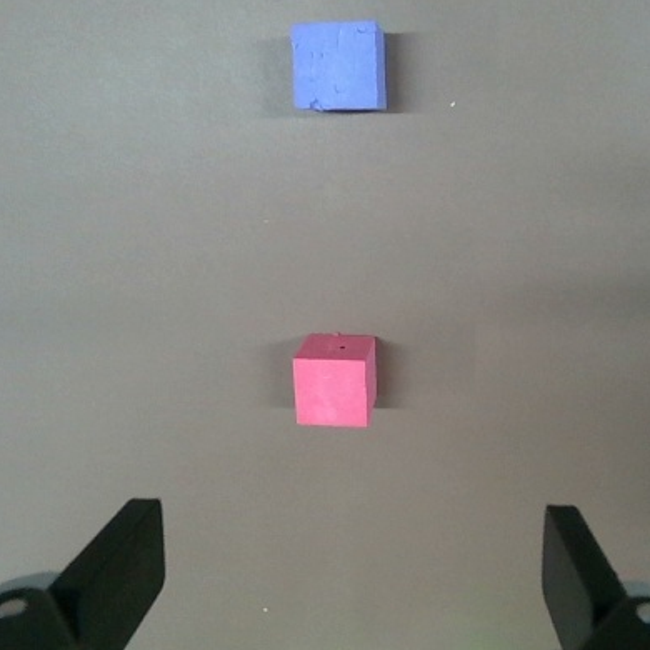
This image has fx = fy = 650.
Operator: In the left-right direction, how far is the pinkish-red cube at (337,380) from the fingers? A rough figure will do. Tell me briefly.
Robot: I'd say 4 cm to the left.
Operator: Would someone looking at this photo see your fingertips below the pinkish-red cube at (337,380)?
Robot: Yes.
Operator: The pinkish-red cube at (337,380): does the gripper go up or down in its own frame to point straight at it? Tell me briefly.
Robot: Shift down.
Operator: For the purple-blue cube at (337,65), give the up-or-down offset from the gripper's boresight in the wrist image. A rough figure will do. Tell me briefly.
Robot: A correction of 20 cm up.
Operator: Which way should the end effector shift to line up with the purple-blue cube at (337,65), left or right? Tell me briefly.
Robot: left
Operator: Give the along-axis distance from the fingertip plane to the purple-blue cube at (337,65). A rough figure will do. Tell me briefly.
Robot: 31 cm along the approach axis.
